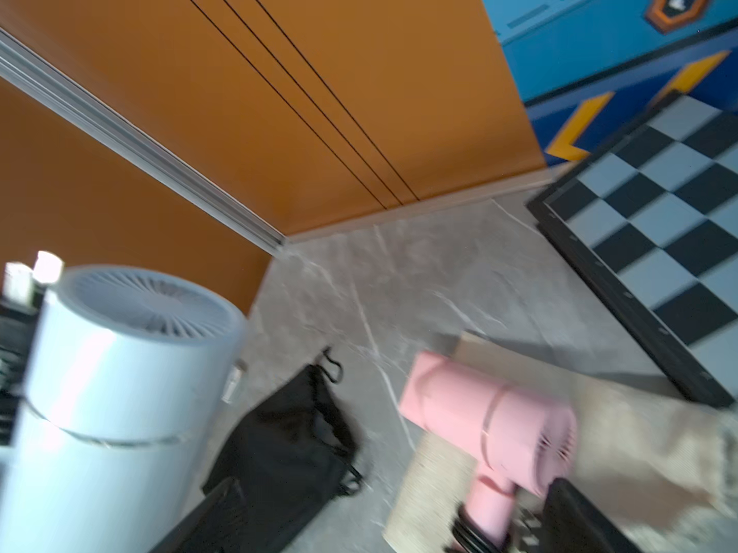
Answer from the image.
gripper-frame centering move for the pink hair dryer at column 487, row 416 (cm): right 6.9, then down 10.2
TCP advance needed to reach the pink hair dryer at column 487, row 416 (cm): 13.6
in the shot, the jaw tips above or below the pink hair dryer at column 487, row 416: below
